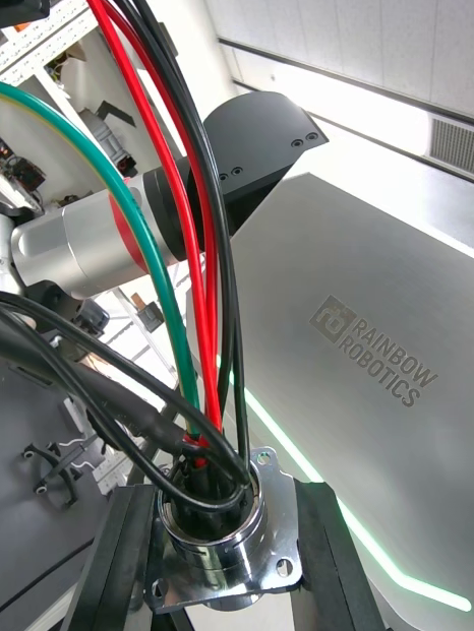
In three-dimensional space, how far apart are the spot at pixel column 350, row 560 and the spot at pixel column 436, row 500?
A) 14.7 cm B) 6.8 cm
B)

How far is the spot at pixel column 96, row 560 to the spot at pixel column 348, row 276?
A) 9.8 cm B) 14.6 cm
B)

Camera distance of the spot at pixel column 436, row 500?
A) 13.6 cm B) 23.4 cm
A)

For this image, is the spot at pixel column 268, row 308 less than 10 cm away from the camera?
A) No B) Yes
A)

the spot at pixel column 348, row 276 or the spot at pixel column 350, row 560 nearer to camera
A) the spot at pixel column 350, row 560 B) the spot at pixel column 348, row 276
A)

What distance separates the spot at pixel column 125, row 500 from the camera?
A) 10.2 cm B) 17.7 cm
A)

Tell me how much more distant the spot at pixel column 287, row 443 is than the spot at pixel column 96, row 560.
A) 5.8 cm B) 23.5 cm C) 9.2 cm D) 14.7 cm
C)

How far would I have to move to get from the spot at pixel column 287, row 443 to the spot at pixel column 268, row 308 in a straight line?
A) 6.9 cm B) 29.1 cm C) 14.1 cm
A)

